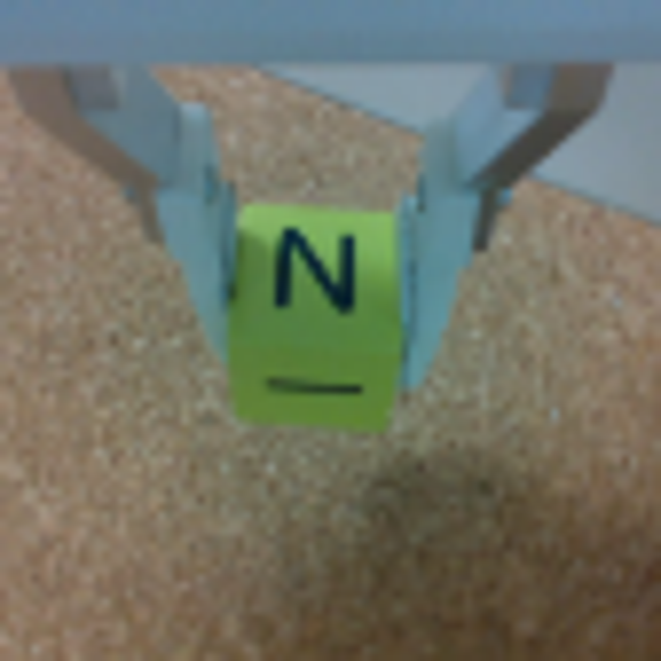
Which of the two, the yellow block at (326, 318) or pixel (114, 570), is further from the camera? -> pixel (114, 570)
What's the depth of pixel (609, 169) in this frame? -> 30.3 cm
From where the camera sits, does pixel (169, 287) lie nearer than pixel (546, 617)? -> no
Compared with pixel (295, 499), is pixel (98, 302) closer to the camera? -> no
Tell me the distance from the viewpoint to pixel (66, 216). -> 32.1 cm
